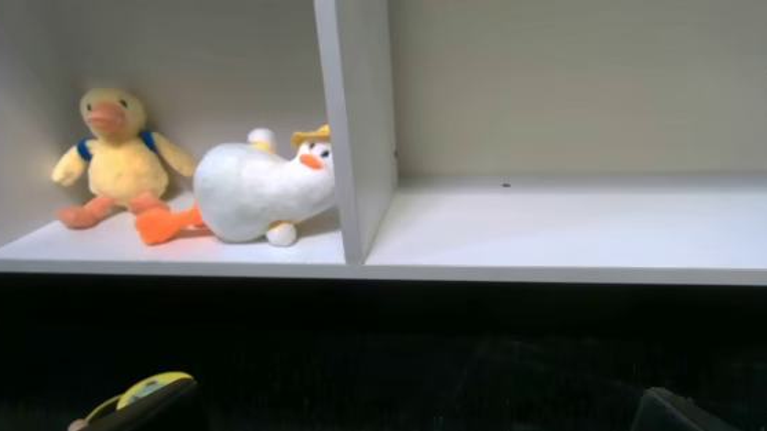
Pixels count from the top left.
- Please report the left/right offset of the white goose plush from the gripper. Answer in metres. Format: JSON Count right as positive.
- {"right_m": -0.119}
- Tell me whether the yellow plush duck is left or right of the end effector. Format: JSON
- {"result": "left"}
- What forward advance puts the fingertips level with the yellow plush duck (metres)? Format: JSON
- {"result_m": 0.312}
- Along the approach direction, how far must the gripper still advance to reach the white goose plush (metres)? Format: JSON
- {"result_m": 0.233}
